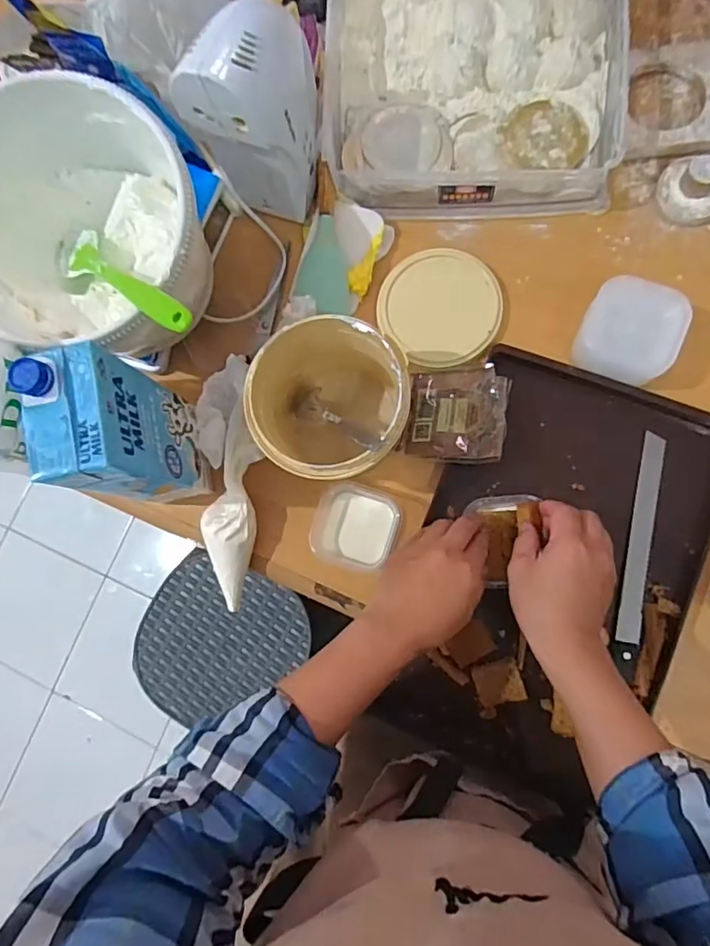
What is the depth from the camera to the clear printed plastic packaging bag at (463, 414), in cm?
51.2
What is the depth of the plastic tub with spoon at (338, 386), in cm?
47.9
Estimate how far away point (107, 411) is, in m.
0.417
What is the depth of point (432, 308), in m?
0.533
